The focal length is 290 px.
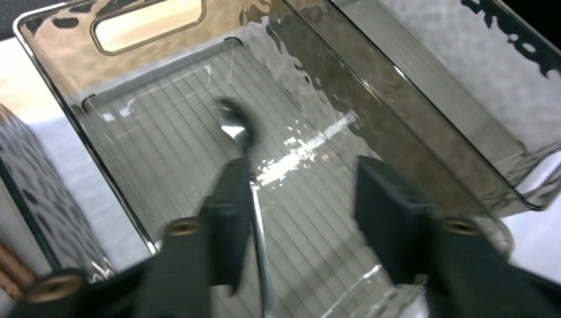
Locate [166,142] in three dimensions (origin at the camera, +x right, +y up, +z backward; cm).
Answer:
(-8.8, 1.3, -22.0)

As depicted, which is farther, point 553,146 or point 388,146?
point 553,146

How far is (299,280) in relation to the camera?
19.9 cm

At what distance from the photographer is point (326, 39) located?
0.688 ft

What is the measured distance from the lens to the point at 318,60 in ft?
0.71

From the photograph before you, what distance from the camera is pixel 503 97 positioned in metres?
0.28

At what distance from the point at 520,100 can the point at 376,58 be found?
0.592 feet

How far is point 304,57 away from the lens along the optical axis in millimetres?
229

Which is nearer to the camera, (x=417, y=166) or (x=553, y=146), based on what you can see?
(x=417, y=166)

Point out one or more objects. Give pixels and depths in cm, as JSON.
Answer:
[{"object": "metal spoon", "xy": [236, 126], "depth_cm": 23.8}]

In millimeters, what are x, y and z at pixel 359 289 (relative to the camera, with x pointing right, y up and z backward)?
(56, -93, -204)

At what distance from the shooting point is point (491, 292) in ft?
0.16

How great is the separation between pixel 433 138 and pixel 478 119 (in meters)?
0.15

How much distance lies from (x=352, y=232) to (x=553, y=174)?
5.65 inches

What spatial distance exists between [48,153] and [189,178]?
99 mm

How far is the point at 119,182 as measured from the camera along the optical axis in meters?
0.20

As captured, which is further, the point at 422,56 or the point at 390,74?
the point at 422,56

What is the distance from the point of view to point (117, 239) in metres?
0.19
